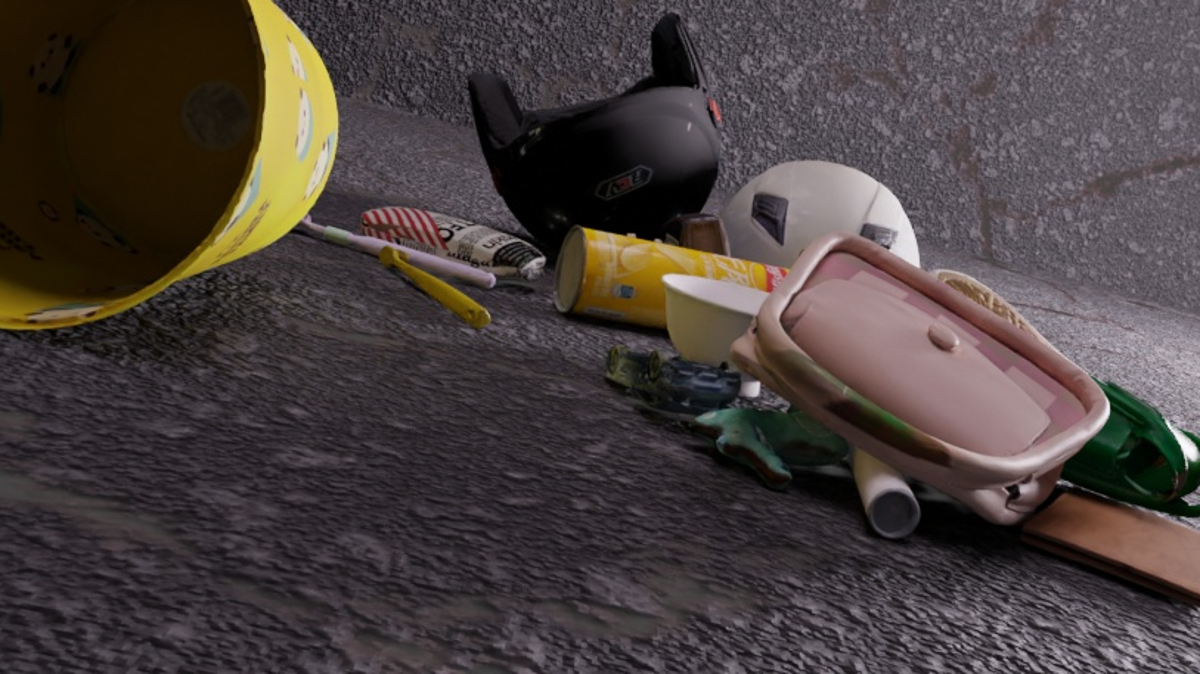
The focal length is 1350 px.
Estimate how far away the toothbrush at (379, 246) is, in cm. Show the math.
Edge pixels: (297, 225), (496, 282)
True span parallel to the image plane ≈ 16.6 cm
Span in the image = √((496 - 297)² + (282 - 225)²) = 207 px
Depth = focal length · true span / span in the image = 1350 · 16.6 / 207 = 108.3 cm
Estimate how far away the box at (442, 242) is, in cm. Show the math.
Edge pixels: (363, 212), (544, 268)
True span parallel to the image plane ≈ 15.6 cm
Span in the image = √((544 - 363)² + (268 - 212)²) = 189 px
Depth = focal length · true span / span in the image = 1350 · 15.6 / 189 = 111.4 cm
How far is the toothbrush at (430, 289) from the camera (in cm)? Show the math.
Edge pixels: (381, 249), (489, 325)
True span parallel to the image plane ≈ 9.6 cm
Span in the image = √((489 - 381)² + (325 - 249)²) = 132 px
Depth = focal length · true span / span in the image = 1350 · 9.6 / 132 = 98.2 cm
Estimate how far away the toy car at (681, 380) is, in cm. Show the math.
Edge pixels: (605, 369), (739, 398)
True span parallel to the image plane ≈ 8.4 cm
Span in the image = √((739 - 605)² + (398 - 369)²) = 137 px
Depth = focal length · true span / span in the image = 1350 · 8.4 / 137 = 82.8 cm
